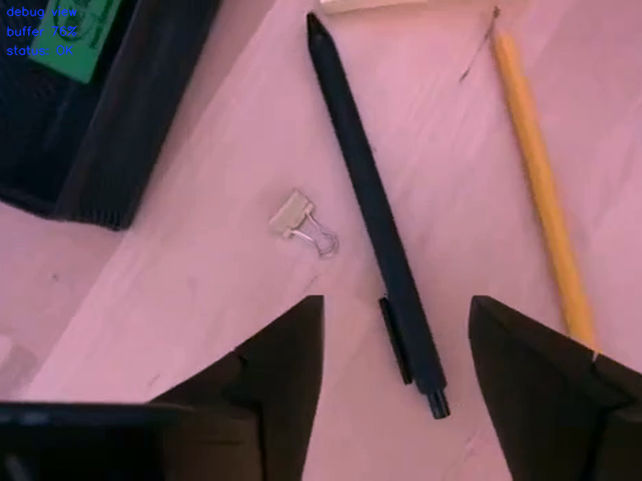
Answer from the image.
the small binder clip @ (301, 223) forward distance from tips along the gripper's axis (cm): 5.2
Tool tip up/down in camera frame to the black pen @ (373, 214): up
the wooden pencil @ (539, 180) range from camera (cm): 14.8
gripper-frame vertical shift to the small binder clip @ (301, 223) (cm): up 0.7
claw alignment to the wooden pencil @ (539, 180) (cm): right 5.5, up 2.3
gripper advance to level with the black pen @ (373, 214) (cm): 4.7
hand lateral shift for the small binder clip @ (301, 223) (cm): left 2.5
